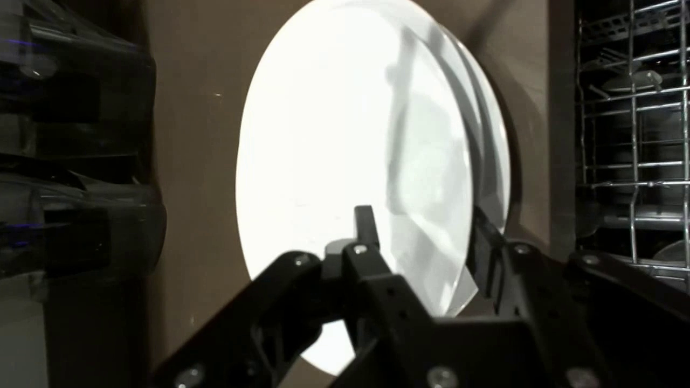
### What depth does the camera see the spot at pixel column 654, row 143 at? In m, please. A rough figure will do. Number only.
0.41

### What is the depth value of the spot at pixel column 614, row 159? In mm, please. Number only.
444

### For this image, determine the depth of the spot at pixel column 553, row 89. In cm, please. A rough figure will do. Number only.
18

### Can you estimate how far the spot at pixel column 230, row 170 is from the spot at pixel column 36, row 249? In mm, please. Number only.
242

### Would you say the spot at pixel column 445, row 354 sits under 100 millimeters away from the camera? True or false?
True

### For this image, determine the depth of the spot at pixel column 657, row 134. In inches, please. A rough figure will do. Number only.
16

